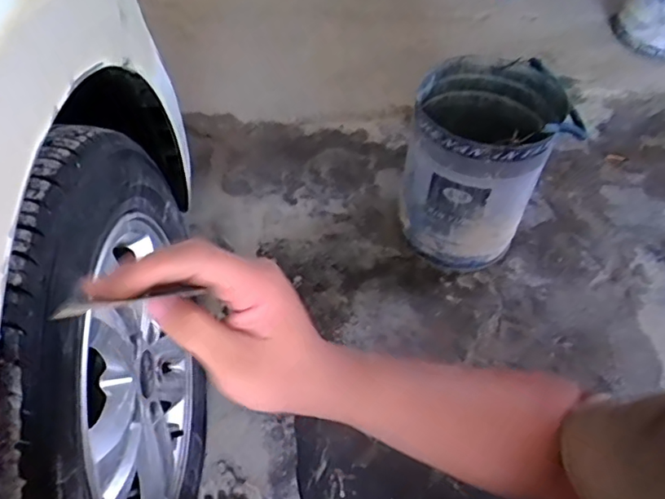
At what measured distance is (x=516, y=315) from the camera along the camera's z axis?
1.077 meters

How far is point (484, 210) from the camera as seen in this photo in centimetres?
102.4

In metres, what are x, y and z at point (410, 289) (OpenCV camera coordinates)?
(0.160, 0.083, 1.112)

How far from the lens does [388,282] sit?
3.641 feet

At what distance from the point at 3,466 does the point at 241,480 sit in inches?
22.75

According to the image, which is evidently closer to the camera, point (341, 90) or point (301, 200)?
point (301, 200)

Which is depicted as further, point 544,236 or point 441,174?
point 544,236

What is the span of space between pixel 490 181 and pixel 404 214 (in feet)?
0.717

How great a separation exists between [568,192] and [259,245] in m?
0.708

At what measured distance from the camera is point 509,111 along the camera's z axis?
105.7 cm

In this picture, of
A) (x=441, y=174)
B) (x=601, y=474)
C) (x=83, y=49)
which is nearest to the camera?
(x=601, y=474)

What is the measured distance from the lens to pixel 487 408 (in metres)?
0.449

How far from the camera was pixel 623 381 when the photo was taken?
3.246 feet

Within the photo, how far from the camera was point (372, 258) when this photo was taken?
1148mm

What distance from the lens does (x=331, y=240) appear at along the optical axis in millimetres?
1173

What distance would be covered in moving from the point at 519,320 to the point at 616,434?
2.334 feet

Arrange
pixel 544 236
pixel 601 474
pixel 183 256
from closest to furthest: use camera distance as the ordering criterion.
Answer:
pixel 183 256
pixel 601 474
pixel 544 236

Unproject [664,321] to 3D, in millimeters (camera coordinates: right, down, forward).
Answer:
(670, 146, 1089)

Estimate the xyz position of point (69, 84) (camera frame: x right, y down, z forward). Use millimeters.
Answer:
(-218, -137, 447)

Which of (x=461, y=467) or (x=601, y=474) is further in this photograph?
(x=461, y=467)

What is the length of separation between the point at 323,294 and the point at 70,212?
64.5 cm

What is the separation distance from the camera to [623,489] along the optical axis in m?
0.368

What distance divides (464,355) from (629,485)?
0.655 meters
